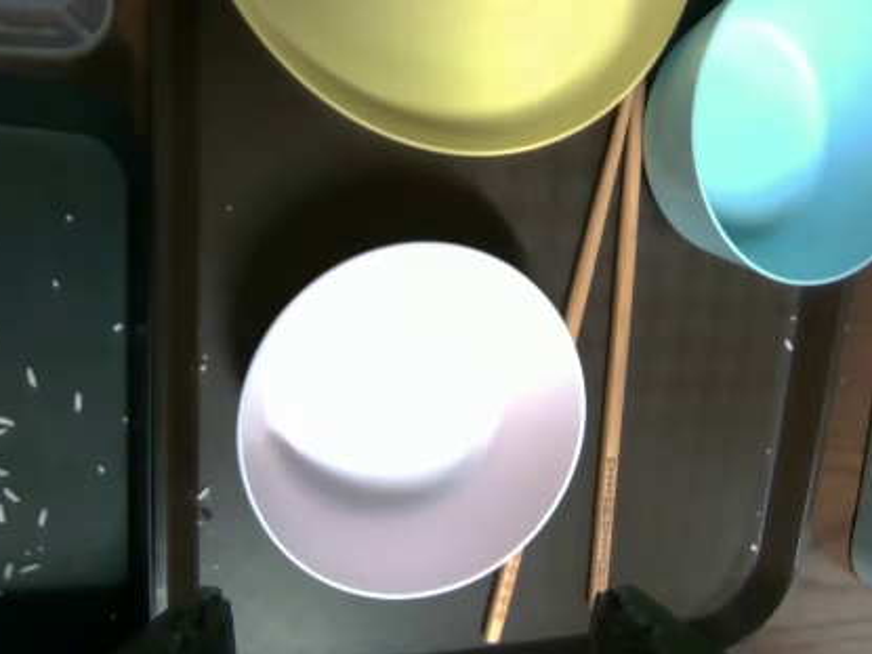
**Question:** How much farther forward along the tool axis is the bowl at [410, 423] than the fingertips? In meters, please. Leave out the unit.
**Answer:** 0.163

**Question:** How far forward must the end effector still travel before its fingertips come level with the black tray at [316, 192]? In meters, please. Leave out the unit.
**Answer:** 0.177

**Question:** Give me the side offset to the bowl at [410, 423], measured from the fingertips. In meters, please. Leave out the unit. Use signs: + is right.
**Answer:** +0.001

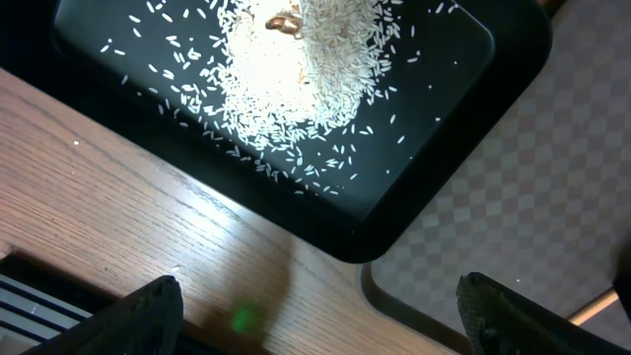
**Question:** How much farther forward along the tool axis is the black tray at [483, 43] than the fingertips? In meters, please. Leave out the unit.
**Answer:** 0.154

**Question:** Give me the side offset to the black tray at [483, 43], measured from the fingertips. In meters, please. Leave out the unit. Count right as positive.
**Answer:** +0.108

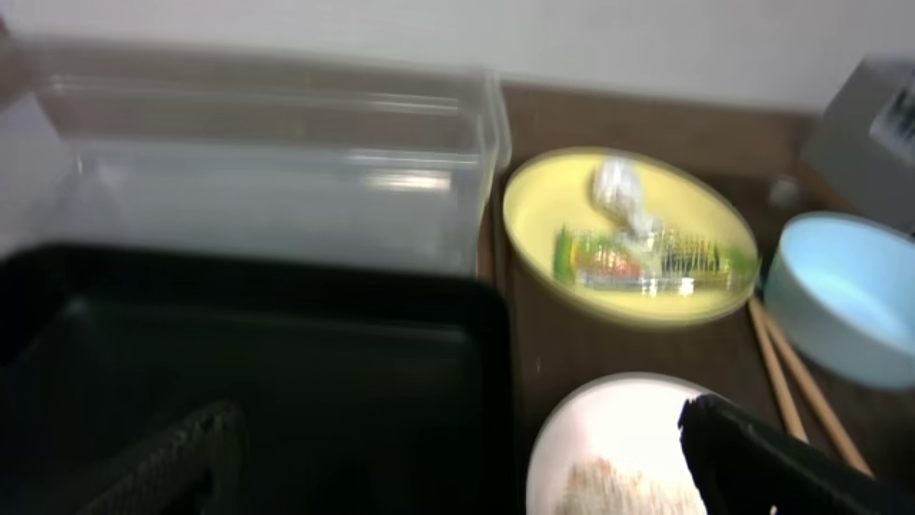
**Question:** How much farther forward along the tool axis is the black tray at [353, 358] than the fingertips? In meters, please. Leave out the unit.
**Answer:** 0.139

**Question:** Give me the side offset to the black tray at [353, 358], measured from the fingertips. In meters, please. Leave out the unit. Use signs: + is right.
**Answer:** -0.060

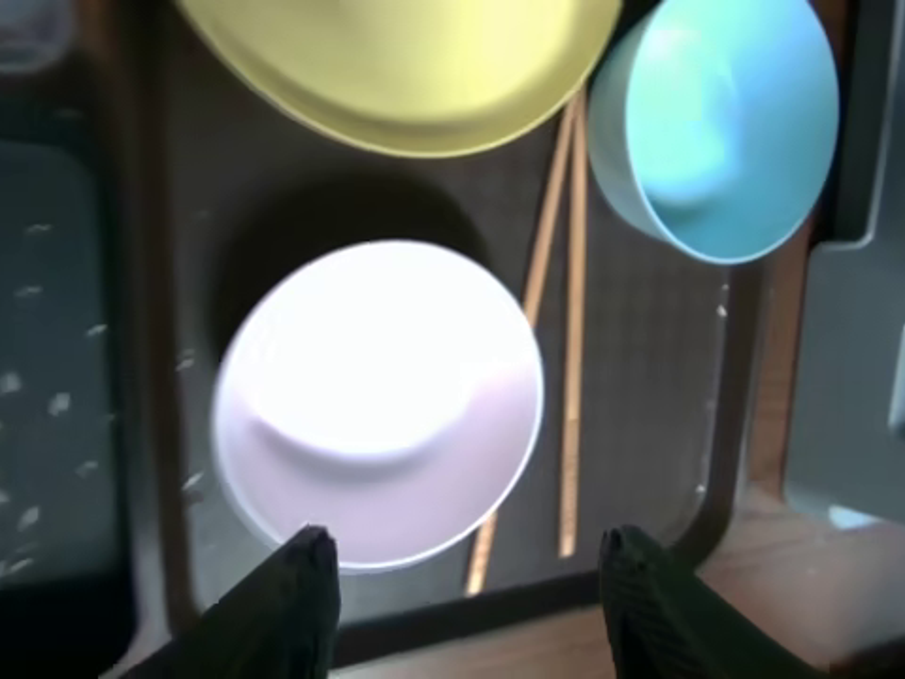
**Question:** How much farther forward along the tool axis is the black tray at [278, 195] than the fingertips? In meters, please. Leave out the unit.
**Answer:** 0.162

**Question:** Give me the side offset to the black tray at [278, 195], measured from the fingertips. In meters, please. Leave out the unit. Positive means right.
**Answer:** -0.071

